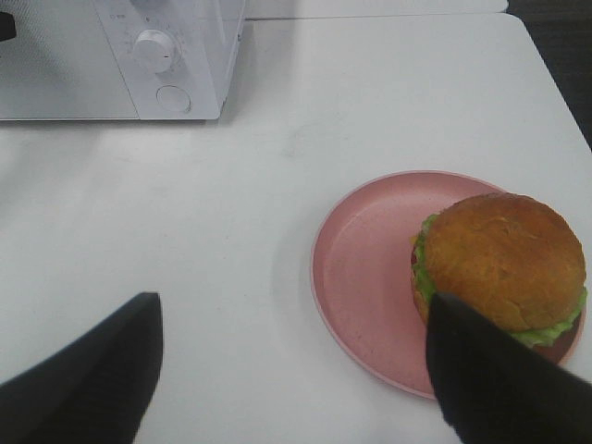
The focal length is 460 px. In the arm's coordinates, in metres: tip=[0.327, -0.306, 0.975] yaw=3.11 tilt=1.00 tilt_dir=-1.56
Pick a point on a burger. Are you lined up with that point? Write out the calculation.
Burger: pixel (500, 261)
Spot straight below the gripper: below the picture
Offset right in the picture ≈ 0.126 m
Offset up in the picture ≈ 0.098 m
Picture right, in the arm's axes = (cos(yaw), sin(yaw)) = (cos(3.11), sin(3.11)) = (-1.000, 0.032)
Picture up, in the arm's axes = (-sin(yaw), cos(yaw)) = (-0.032, -1.000)
Move = offset right × picture right + offset up × picture up = 0.126 × (-1.000, 0.032) + 0.098 × (-0.032, -1.000) = (-0.129, -0.094) m
Goal = tip + move = (0.327, -0.306) + (-0.129, -0.094) = (0.198, -0.400) m
Distance to move = √((-0.129)² + (-0.094)²) = 0.160 m
Lined up (within 0.02 m)? 0.160 ≥ 0.02, so no
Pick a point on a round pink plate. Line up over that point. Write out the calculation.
Round pink plate: pixel (370, 277)
Spot straight below the gripper: below the picture
Offset right in the picture ≈ 0.057 m
Offset up in the picture ≈ 0.137 m
Picture right, in the arm's axes = (cos(yaw), sin(yaw)) = (cos(3.11), sin(3.11)) = (-1.000, 0.032)
Picture up, in the arm's axes = (-sin(yaw), cos(yaw)) = (-0.032, -1.000)
Move = offset right × picture right + offset up × picture up = 0.057 × (-1.000, 0.032) + 0.137 × (-0.032, -1.000) = (-0.061, -0.135) m
Goal = tip + move = (0.327, -0.306) + (-0.061, -0.135) = (0.266, -0.441) m
Distance to move = √((-0.061)² + (-0.135)²) = 0.148 m
Lined up before the move (within 0.02 m)? 0.148 ≥ 0.02, so no
